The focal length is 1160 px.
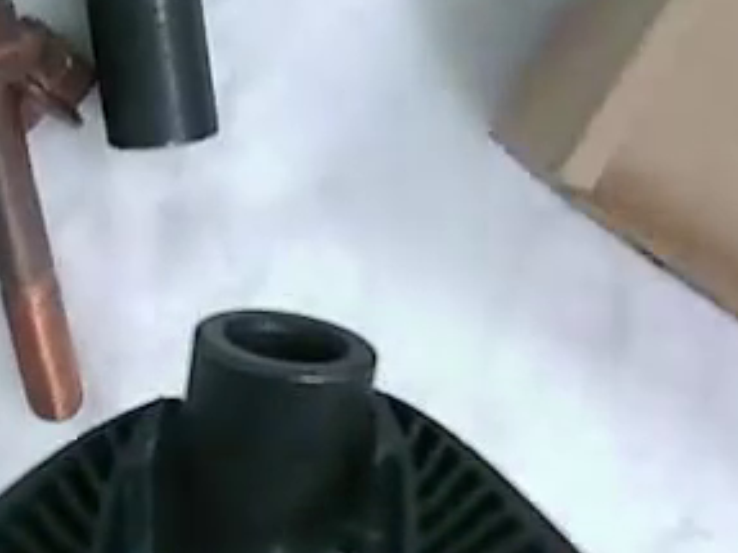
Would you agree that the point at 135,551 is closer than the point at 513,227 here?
Yes

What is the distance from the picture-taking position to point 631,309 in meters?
0.198

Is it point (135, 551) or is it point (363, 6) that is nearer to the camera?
point (135, 551)

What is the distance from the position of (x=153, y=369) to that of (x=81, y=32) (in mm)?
57

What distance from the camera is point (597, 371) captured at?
200 mm

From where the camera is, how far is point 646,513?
0.207m

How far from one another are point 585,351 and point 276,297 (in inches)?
2.10

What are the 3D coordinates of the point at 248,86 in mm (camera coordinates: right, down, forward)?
(-19, -30, 185)

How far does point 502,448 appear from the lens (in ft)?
0.666

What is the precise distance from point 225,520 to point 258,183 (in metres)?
0.081

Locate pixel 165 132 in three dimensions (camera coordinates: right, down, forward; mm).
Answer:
(-29, -21, 167)

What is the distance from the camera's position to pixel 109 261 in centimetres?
19.0

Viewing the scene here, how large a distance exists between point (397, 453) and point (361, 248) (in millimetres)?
75

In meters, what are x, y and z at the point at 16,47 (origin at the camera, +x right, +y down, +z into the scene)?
(-0.050, -0.033, 0.163)

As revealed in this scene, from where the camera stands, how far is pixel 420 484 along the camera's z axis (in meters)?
0.117

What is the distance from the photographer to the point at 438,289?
19.5cm

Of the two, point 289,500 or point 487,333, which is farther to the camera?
point 487,333

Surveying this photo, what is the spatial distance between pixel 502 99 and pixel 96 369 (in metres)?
0.081

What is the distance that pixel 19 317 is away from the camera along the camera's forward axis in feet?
0.577

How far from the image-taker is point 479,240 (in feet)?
0.635

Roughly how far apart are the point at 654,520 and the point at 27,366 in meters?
0.112
